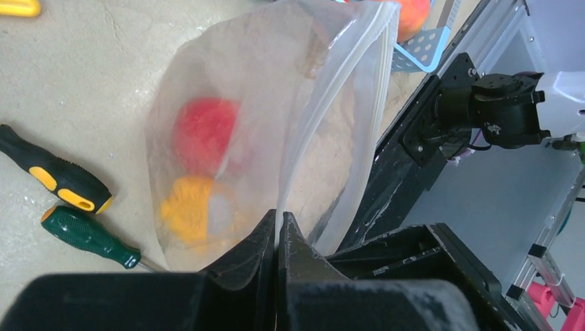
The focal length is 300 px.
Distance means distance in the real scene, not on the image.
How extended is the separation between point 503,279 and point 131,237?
2.410 feet

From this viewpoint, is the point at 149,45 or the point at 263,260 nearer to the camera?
the point at 263,260

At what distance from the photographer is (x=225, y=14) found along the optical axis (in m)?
0.312

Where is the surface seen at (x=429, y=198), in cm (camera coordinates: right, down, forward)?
(22.2, 5.3, 49.5)

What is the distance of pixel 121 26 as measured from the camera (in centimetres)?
27.1

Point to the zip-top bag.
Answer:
(262, 117)

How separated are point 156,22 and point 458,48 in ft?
1.488

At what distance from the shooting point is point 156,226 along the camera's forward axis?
305 mm

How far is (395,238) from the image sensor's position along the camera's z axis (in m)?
0.145

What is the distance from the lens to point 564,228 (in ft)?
2.567

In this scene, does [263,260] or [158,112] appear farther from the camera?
[158,112]

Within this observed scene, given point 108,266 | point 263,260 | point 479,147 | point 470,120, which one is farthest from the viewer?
point 479,147

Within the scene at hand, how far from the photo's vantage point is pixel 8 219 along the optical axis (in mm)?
251

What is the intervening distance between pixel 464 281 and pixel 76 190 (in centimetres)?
28.3

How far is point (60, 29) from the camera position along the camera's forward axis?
0.251m

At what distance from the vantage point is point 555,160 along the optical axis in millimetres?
690

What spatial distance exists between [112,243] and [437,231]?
0.275 m

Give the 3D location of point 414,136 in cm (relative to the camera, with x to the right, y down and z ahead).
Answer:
(17.9, -4.7, 45.2)
